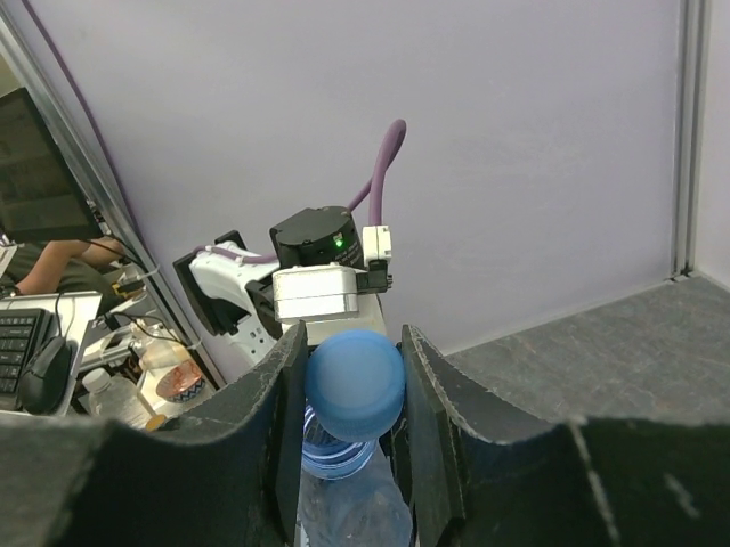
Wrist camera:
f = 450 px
**please estimate depth for the point at [424, 115]
Report lengths in mm. Answer in a sentence.**
The point at [424, 115] appears at a camera distance of 759 mm.

**Estimate depth: the point at [196, 131]. Report lengths in mm. Answer in a sentence.**
The point at [196, 131] has a depth from the camera of 731 mm.

**Distance of the point at [159, 353] from the lens, in mm? Answer in a sentence.**
The depth at the point at [159, 353] is 1049 mm.

**I'm trying to figure out if the point at [148, 244] or the point at [86, 202] is closer to the camera. Which? Answer in a sentence.**
Comparing the point at [148, 244] and the point at [86, 202], the smaller distance from the camera belongs to the point at [86, 202].

**Straight-line distance, the point at [148, 244] to the point at [159, 353], in mm? Answer in a sentence.**
The 3D distance between the point at [148, 244] and the point at [159, 353] comes to 353 mm.

**the depth at the point at [577, 336], in mm? Answer in a sentence.**
The point at [577, 336] lies at roughly 842 mm from the camera.

